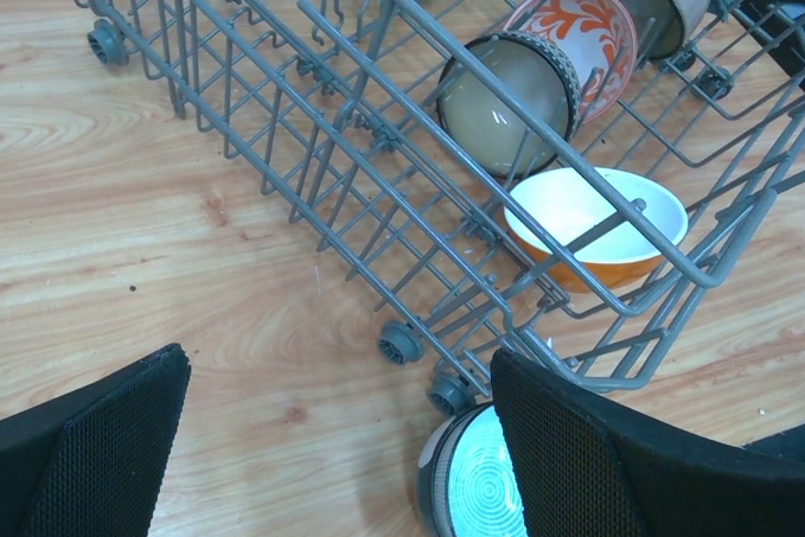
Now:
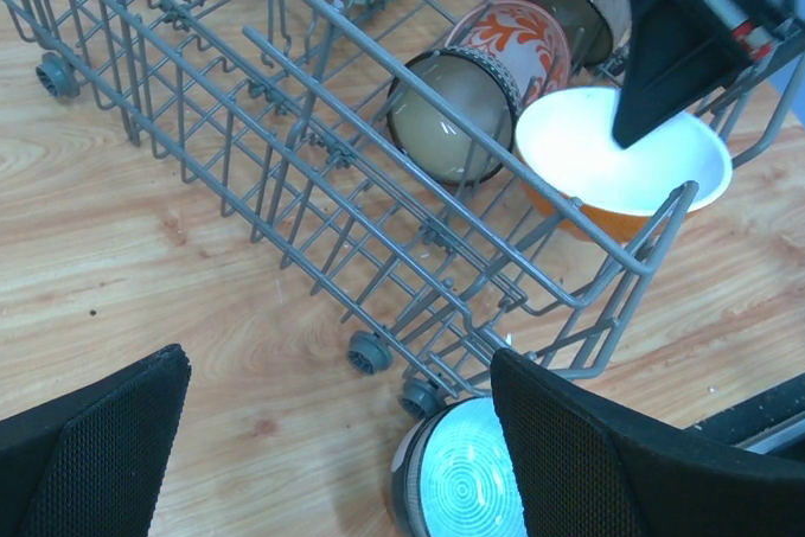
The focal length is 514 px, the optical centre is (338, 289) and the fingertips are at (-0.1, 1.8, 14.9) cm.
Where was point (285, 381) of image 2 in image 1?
[318, 369]
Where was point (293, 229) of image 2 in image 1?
[333, 213]
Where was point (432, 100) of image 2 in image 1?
[489, 82]
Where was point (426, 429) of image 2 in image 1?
[456, 428]
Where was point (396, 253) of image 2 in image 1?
[438, 244]
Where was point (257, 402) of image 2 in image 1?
[289, 389]
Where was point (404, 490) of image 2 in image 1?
[431, 487]
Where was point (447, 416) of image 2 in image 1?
[480, 416]
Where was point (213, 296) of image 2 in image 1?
[252, 279]
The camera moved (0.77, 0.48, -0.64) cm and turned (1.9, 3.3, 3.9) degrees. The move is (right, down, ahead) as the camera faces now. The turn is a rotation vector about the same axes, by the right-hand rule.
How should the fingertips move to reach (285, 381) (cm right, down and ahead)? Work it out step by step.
Same point in image 1: (318, 369)
Lens distortion: small
Corrected for the turn = (318, 369) rotated by (-1.9, -3.3, -3.9) degrees = (294, 389)
Disparity in x = 294 - 285 = 9 px, too small to triangulate
Depth ≈ 37.7 cm
Right of the camera = (x - centre x) × depth / focal length = (285 - 338) × 37.7 / 514 = -3.9 cm
Down from the camera = (y - centre y) × depth / focal length = (381 - 289) × 37.7 / 514 = 6.7 cm
Offset = (right, down, depth) - fingertips = (-3.9, 6.7, 37.7) - (-0.1, 1.8, 14.9) = (-3.8, 4.9, 22.8) cm
Between the fingers? no
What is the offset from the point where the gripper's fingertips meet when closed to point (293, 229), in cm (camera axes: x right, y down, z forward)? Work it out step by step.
Same point in image 1: (333, 213)
Lens distortion: small
Corrected for the turn = (333, 213) rotated by (-1.9, -3.3, -3.9) degrees = (299, 232)
Disparity in x = 299 - 293 = 6 px, too small to triangulate
Depth ≈ 38.5 cm
Right of the camera = (x - centre x) × depth / focal length = (293 - 338) × 38.5 / 514 = -3.4 cm
Down from the camera = (y - centre y) × depth / focal length = (229 - 289) × 38.5 / 514 = -4.5 cm
Offset = (right, down, depth) - fingertips = (-3.4, -4.5, 38.5) - (-0.1, 1.8, 14.9) = (-3.3, -6.3, 23.6) cm
Between the fingers? no
